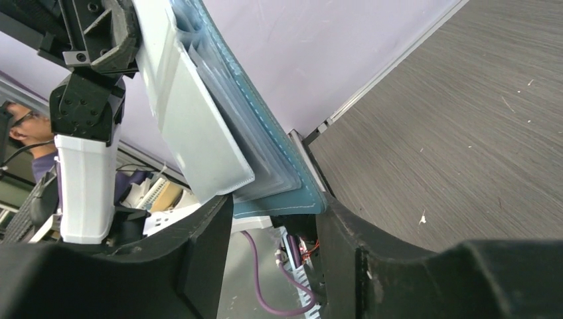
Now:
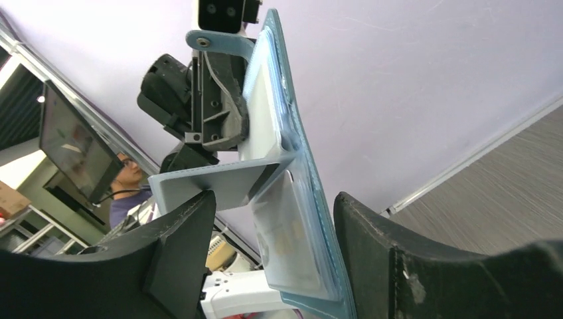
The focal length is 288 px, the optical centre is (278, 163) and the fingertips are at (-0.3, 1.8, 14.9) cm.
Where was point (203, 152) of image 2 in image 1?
[100, 80]
